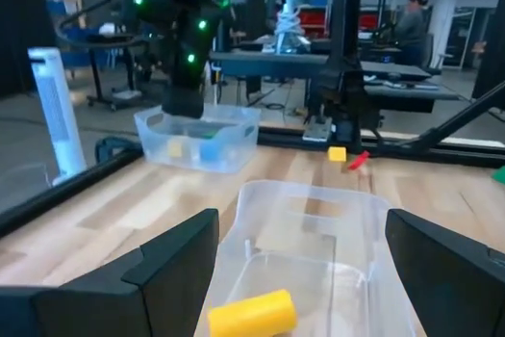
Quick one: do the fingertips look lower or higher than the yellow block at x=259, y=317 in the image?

higher

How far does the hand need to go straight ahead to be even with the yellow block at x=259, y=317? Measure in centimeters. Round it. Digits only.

8

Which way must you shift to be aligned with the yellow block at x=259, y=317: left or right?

left

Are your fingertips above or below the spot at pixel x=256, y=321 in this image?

above

